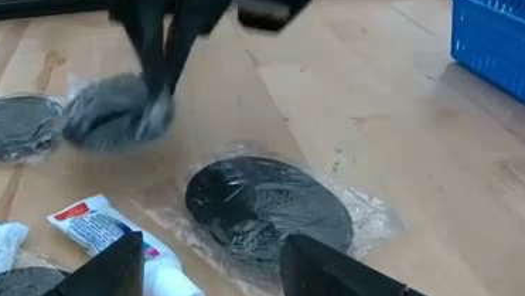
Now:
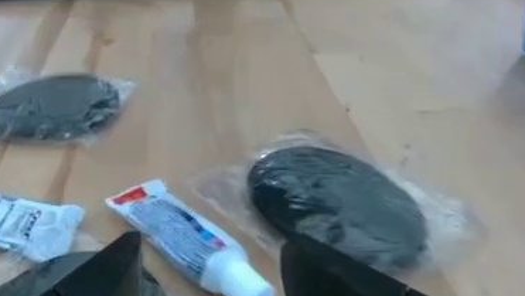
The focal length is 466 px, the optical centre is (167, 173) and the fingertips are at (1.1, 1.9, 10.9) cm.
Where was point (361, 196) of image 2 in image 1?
[293, 200]
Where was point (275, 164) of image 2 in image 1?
[213, 175]
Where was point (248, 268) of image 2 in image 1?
[180, 275]
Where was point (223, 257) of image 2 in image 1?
[157, 265]
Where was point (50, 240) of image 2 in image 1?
out of view
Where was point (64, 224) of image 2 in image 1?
[6, 242]
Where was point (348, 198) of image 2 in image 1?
[281, 204]
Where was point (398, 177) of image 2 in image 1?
[329, 181]
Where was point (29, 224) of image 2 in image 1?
out of view
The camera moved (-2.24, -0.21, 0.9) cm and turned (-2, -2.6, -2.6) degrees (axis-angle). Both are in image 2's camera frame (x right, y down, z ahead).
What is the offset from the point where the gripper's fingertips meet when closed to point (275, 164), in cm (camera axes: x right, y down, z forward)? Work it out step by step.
Same point in image 1: (213, 175)
Lens distortion: small
Corrected for the turn = (213, 175) rotated by (2, 2.6, 2.6) degrees = (235, 161)
Parallax in x = 235 - 275 = -40 px
Pixels from centre = 235 - 167 = 68 px
Depth = (focal length * move right - pixels from centre * move ahead) / parallax = (466 * (-2.24) - 68 * 0.9) / (-40) = (-1043.84 - 61.2) / (-40) = -1105.04 / (-40) = 27.6 cm
Right of the camera = (x - centre x) * depth / focal length = (275 - 167) * 27.6 / 466 = 6.4 cm
Down from the camera = (y - centre y) * depth / focal length = (164 - 173) * 27.6 / 466 = -0.5 cm
Offset = (right, down, depth) - fingertips = (6.4, -0.5, 27.6) - (1.1, 1.9, 10.9) = (5.3, -2.4, 16.7) cm
Between the fingers? no
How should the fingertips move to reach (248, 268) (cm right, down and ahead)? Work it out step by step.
Same point in image 1: (180, 275)
Lens distortion: small
Corrected for the turn = (180, 275) rotated by (2, 2.6, 2.6) degrees = (197, 259)
Parallax in x = 197 - 248 = -51 px
Pixels from centre = 197 - 167 = 30 px
Depth = (focal length * move right - pixels from centre * move ahead) / parallax = (466 * (-2.24) - 30 * 0.9) / (-51) = (-1043.84 - 27) / (-51) = -1070.84 / (-51) = 21.0 cm
Right of the camera = (x - centre x) * depth / focal length = (248 - 167) * 21.0 / 466 = 3.7 cm
Down from the camera = (y - centre y) * depth / focal length = (268 - 173) * 21.0 / 466 = 4.3 cm
Offset = (right, down, depth) - fingertips = (3.7, 4.3, 21.0) - (1.1, 1.9, 10.9) = (2.6, 2.4, 10.1) cm
Between the fingers? no
